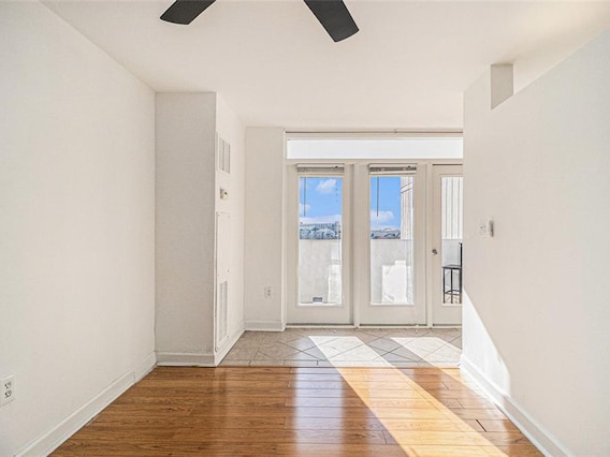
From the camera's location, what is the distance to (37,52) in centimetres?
211

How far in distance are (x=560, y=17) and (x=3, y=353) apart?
3.31 meters

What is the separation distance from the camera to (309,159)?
478 centimetres

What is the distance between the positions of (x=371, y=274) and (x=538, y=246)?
8.71 feet

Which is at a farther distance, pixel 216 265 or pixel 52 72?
pixel 216 265

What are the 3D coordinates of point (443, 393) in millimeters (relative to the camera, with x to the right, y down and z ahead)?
(992, 1184, 2900)

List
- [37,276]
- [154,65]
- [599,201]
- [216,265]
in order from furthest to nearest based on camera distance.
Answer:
[216,265]
[154,65]
[37,276]
[599,201]

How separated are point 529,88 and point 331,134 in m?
2.60

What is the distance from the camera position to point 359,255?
475 centimetres

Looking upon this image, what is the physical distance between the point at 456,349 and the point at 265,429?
228cm

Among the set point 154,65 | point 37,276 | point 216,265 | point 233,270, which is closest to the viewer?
point 37,276

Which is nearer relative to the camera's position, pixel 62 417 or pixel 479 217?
pixel 62 417

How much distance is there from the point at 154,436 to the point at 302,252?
2.78 meters

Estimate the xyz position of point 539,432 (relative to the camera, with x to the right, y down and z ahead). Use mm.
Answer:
(1267, 1105, 2170)

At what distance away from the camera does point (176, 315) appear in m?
3.50

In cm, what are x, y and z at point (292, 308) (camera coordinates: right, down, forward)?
(-15, 95, 483)

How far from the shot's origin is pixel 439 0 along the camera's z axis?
2.06m

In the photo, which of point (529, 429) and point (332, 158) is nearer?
point (529, 429)

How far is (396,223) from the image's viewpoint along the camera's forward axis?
4750 millimetres

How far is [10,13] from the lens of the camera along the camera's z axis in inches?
76.2

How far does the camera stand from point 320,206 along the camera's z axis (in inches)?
190

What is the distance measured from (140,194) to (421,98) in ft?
8.28

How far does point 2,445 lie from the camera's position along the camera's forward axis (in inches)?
73.7
